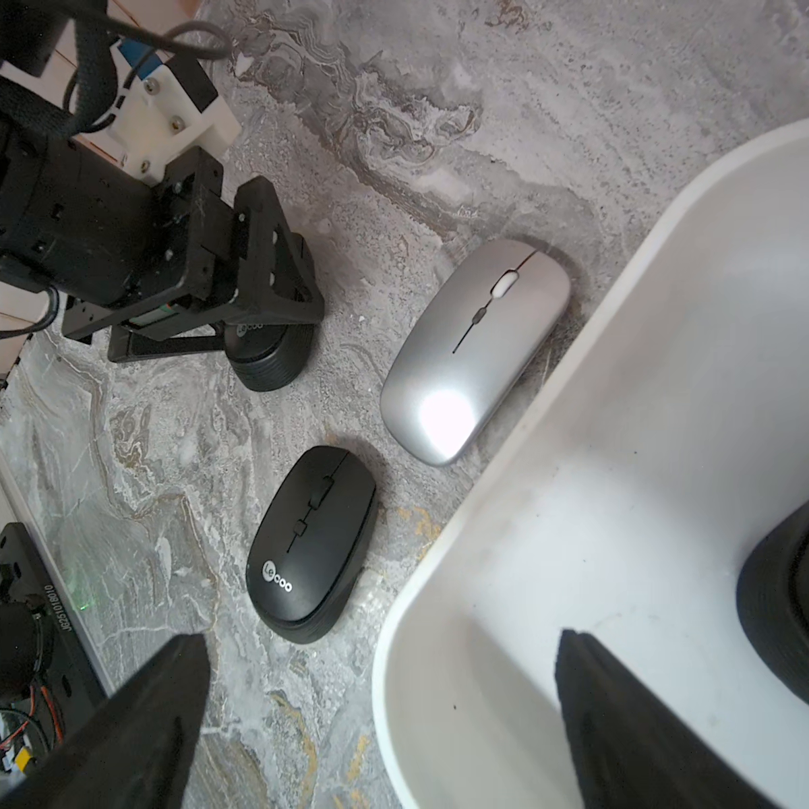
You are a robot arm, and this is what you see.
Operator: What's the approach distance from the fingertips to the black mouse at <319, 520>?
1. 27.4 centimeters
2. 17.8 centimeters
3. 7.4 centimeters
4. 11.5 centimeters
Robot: 4.
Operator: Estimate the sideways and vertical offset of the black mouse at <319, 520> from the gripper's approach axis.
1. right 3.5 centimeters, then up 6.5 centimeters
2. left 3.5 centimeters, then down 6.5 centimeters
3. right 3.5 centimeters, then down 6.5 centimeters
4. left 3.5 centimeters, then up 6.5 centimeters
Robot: 2.
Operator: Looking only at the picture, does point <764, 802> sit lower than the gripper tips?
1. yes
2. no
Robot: 1.
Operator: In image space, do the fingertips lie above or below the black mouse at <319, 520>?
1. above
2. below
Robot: 2.
